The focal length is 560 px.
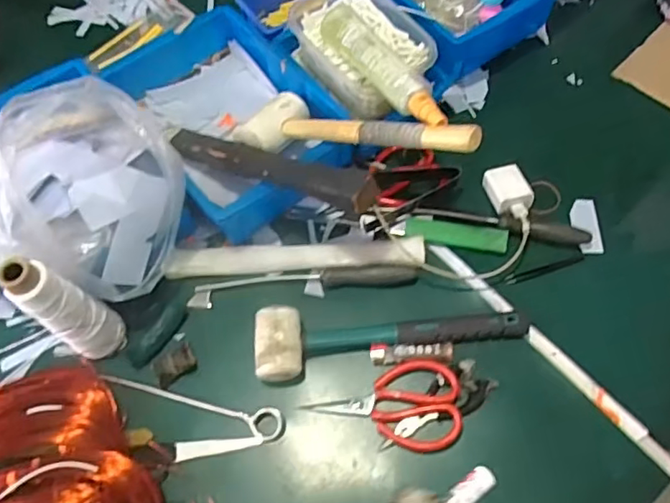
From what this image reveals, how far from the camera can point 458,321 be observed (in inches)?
23.18

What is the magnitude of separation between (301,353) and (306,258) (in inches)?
4.64

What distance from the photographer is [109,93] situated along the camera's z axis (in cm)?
54.3

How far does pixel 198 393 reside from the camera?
0.620 m

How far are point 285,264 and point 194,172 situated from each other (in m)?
0.158

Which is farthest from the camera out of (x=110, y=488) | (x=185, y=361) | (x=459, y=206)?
(x=459, y=206)

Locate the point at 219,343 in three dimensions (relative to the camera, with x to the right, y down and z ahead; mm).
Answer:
(-129, 103, 635)

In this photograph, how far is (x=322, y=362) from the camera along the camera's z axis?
1.976 feet

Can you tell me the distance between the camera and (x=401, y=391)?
1.873ft

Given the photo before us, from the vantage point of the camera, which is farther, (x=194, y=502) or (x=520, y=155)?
(x=520, y=155)

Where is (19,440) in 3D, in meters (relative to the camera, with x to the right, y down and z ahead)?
(-0.308, 0.184, 0.563)

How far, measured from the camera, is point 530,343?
59.2 cm

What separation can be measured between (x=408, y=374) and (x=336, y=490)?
13.5 centimetres

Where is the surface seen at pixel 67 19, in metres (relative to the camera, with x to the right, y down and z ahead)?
(-0.401, -0.350, 0.864)

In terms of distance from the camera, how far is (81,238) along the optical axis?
0.594 m

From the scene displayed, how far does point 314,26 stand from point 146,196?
28.9 centimetres

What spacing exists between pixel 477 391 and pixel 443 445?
2.55 inches

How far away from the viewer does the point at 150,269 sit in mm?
612

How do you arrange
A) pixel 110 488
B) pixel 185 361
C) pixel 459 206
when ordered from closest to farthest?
pixel 110 488, pixel 185 361, pixel 459 206

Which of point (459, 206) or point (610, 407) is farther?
point (459, 206)

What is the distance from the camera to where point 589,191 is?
2.252ft

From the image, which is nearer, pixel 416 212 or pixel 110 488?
pixel 110 488

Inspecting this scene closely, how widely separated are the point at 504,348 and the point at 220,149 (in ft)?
1.222
